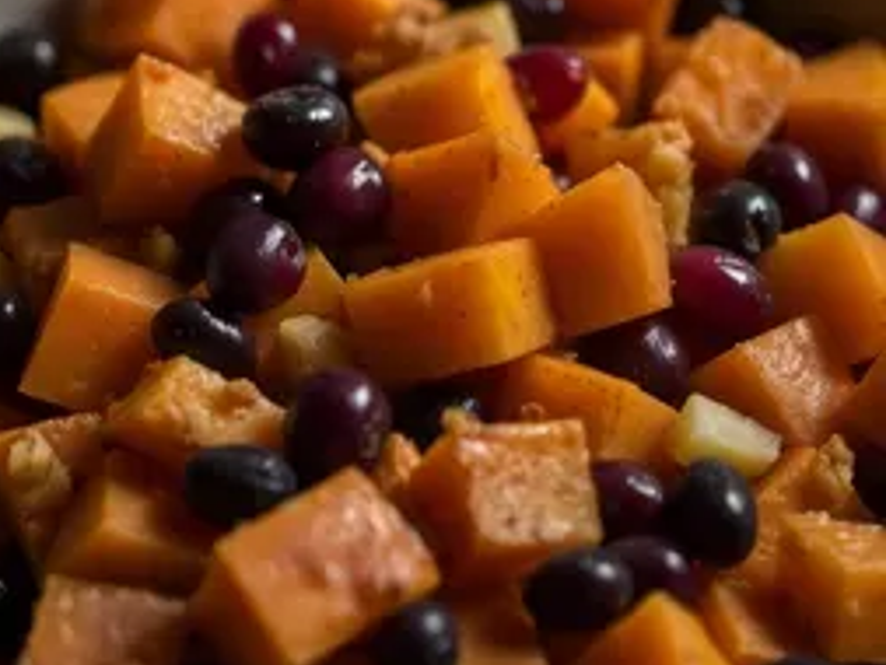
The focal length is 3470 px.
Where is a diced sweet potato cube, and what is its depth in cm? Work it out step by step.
Location: (309, 582)
Edges: (215, 649), (400, 516)
Size in the image = sqrt((400 - 215)^2 + (649 - 516)^2) = 228 px
Actual size: about 2.5 cm
Depth = focal length * actual size / size in the image = 3470 * 2.5 / 228 = 38.0 cm
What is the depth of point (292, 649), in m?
0.376
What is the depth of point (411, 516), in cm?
39.6
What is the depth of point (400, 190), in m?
0.431
